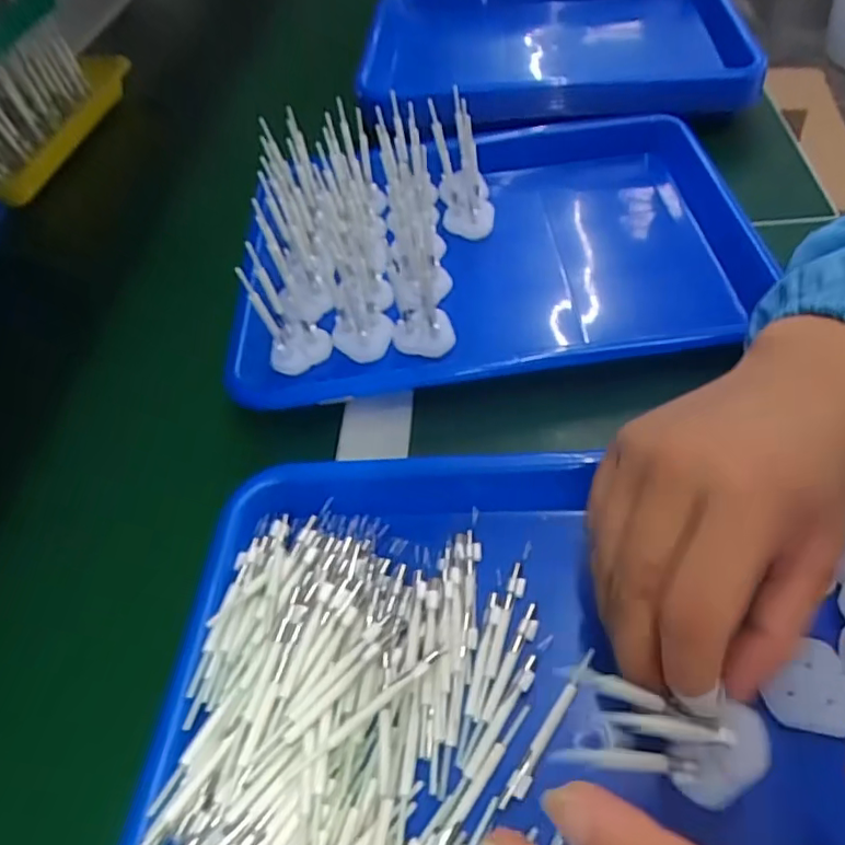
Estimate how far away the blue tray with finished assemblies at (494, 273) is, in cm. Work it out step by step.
Endpoints: (228, 351), (776, 269)
True size ≈ 37.2 cm
Apparent size = √((776 − 228)² + (351 − 269)²) = 554 px
Focal length ≈ 630 px
Distance = focal length × true size ÷ apparent size = 630 × 37.2 ÷ 554 = 42.3 cm
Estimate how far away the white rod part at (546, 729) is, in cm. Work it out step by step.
Endpoints: (583, 657), (508, 804)
True size ≈ 6.6 cm
Apparent size = √((583 − 508)² + (804 − 657)²) = 165 px
Distance = focal length × true size ÷ apparent size = 630 × 6.6 ÷ 165 = 25.2 cm
